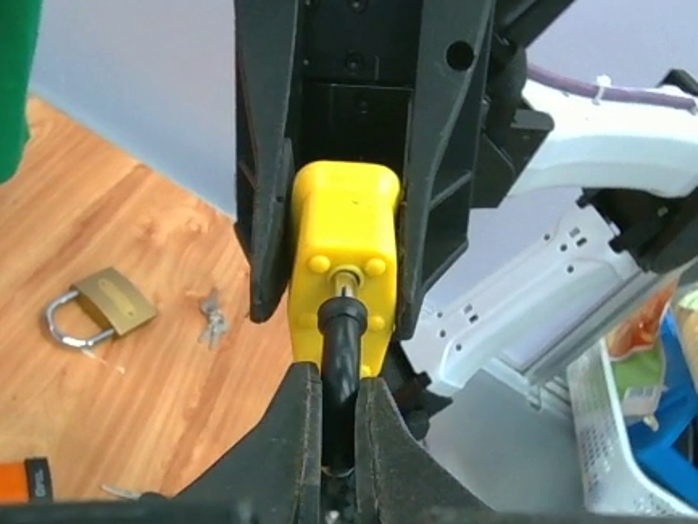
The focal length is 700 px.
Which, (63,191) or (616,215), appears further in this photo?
(63,191)

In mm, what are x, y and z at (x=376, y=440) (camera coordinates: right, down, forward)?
(4, 26, 101)

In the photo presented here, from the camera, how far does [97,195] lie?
0.753 metres

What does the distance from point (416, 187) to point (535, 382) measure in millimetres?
839

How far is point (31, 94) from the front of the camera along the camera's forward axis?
2.682ft

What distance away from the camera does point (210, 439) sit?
61.4cm

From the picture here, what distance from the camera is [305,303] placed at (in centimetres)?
16.2

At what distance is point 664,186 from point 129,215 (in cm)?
53.6

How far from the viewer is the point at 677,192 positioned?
1.587 feet

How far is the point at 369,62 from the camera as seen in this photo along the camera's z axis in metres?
0.222

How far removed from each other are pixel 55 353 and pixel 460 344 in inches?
13.52

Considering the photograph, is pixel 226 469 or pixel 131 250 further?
pixel 131 250

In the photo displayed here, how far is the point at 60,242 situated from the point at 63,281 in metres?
0.050

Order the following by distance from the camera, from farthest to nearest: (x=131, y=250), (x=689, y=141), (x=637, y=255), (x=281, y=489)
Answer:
1. (x=131, y=250)
2. (x=637, y=255)
3. (x=689, y=141)
4. (x=281, y=489)

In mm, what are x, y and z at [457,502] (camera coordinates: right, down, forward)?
(12, 28, 78)

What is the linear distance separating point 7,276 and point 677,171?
548 mm

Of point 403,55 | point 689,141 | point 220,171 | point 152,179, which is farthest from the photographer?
point 220,171

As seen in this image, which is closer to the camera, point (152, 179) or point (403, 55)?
point (403, 55)

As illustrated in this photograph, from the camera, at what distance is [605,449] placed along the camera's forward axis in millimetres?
836

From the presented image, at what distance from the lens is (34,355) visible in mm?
574

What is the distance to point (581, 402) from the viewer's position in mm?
939

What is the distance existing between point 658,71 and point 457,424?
446mm

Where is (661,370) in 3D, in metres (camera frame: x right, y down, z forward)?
(0.378, 0.131, 0.838)
